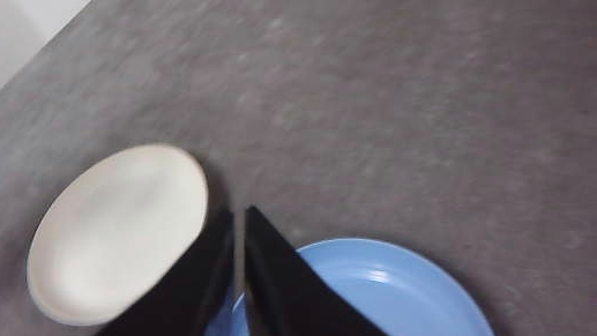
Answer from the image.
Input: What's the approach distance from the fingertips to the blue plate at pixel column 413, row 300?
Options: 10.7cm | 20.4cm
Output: 20.4cm
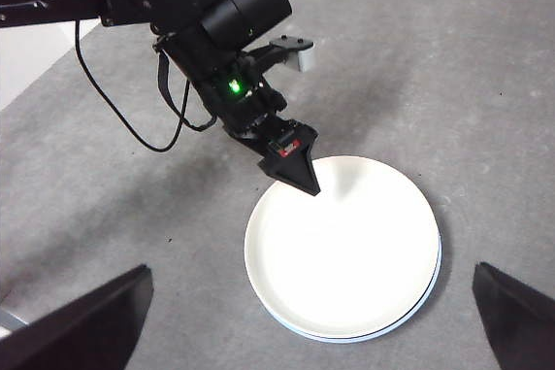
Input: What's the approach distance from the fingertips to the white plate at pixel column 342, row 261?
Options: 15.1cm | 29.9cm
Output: 29.9cm
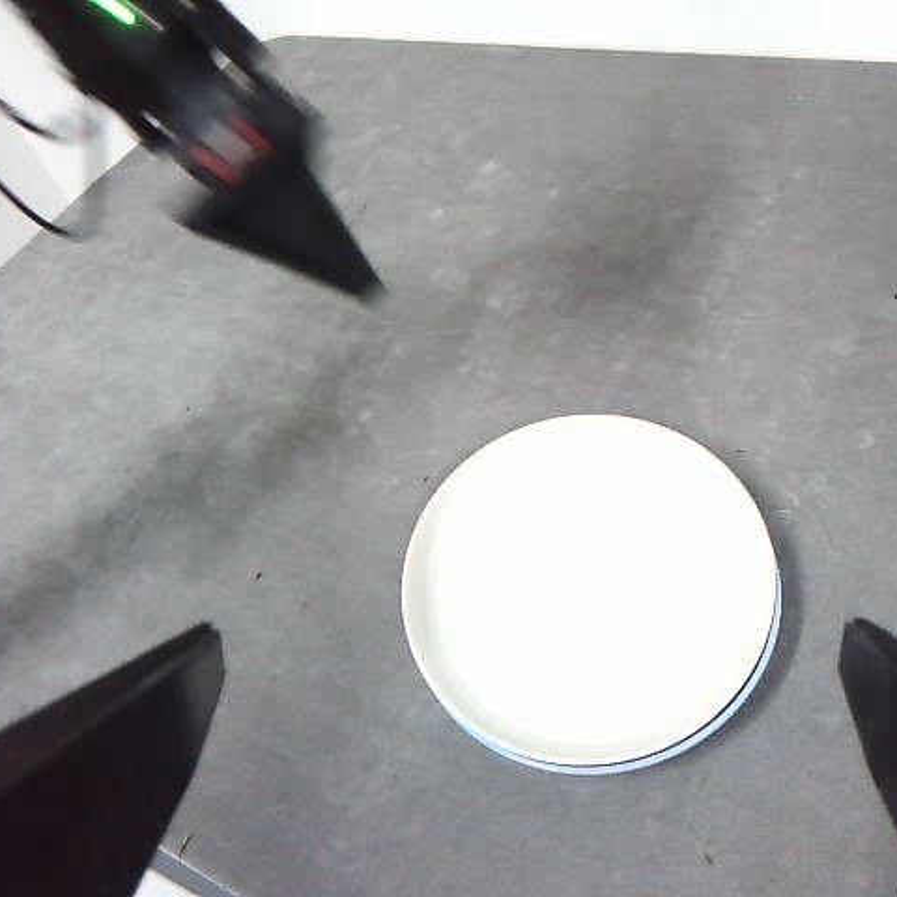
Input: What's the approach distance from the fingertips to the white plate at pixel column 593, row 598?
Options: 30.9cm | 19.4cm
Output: 30.9cm
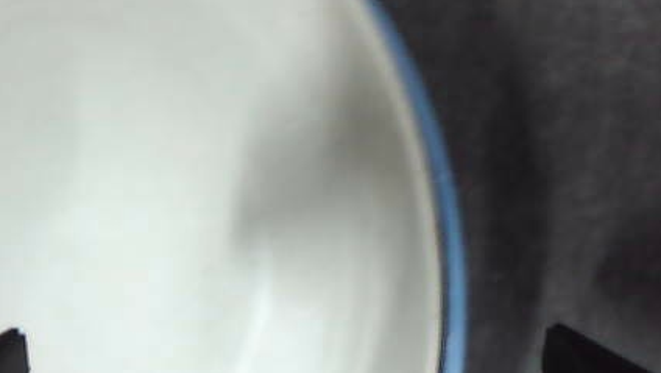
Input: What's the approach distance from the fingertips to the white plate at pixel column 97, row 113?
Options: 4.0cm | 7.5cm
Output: 7.5cm
